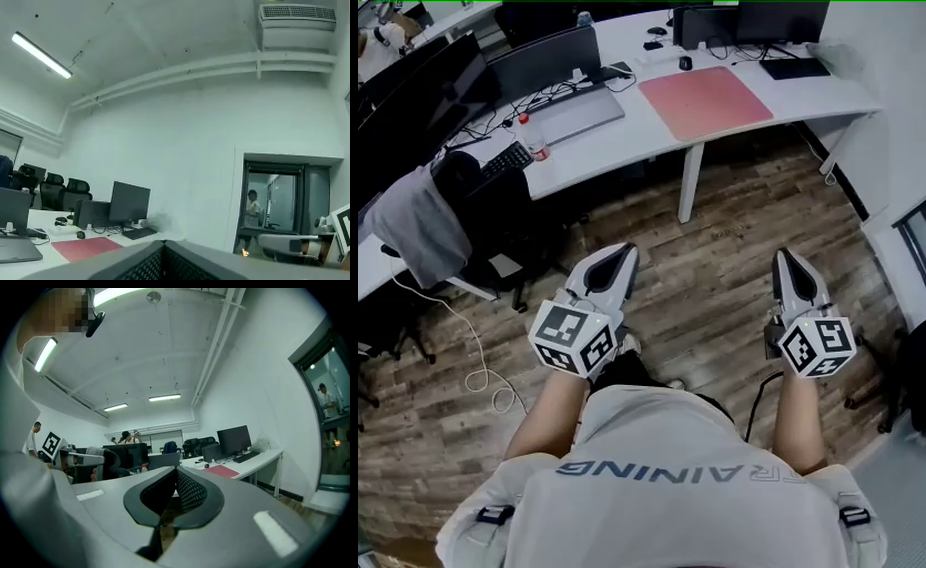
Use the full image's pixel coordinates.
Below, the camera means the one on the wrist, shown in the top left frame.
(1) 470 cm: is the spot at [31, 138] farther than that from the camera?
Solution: No
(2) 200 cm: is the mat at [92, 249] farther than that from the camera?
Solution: No
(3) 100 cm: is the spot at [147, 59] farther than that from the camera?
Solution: Yes
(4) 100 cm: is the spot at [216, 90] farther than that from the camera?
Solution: Yes
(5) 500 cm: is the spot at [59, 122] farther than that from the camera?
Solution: No
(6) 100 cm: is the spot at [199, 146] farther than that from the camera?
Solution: Yes
